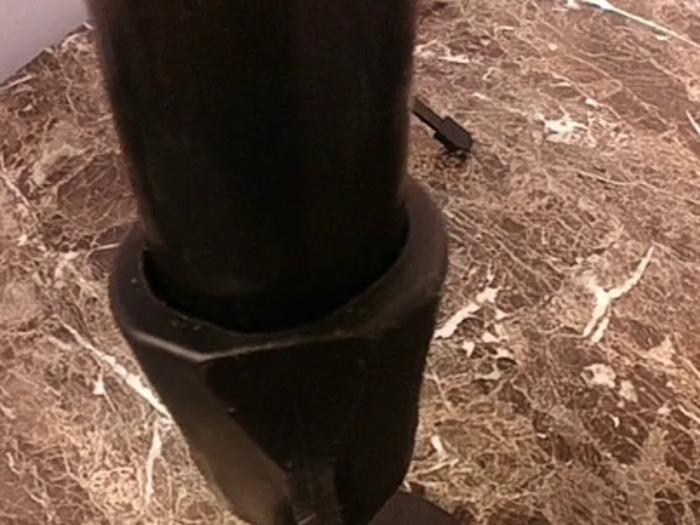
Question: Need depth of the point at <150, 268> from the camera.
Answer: 7.1 cm

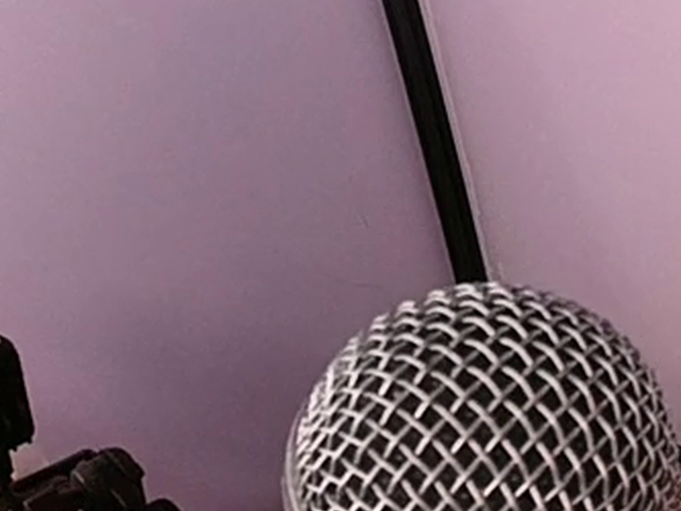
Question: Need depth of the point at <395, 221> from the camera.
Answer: 83.2 cm

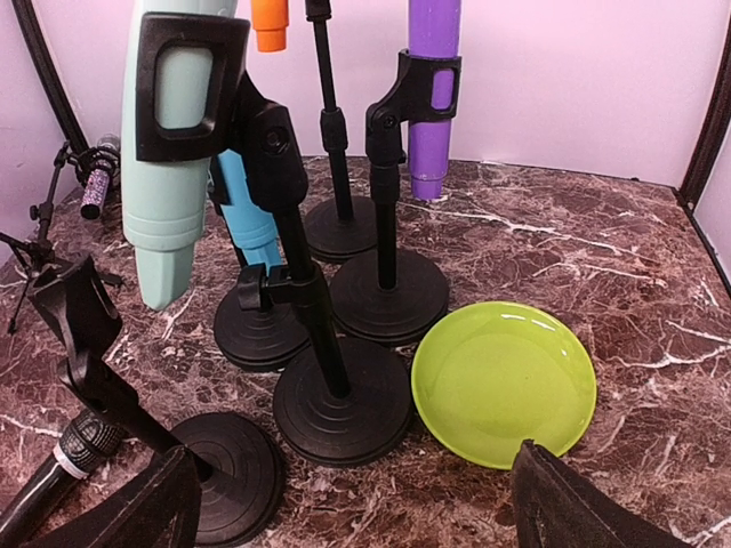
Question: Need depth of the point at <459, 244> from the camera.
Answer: 41.6 cm

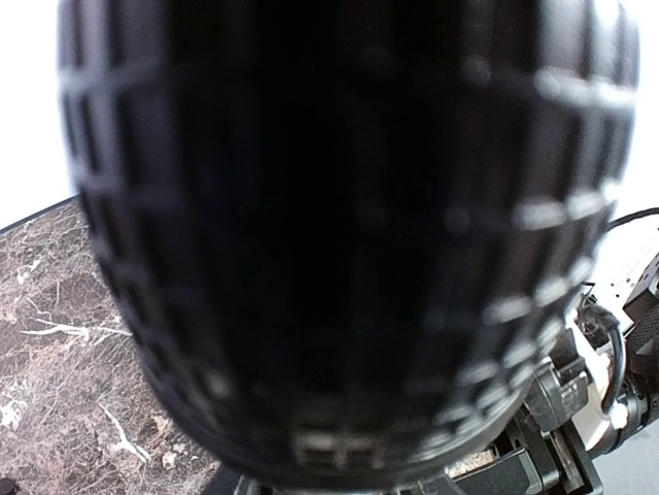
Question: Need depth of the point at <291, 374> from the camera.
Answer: 4.6 cm

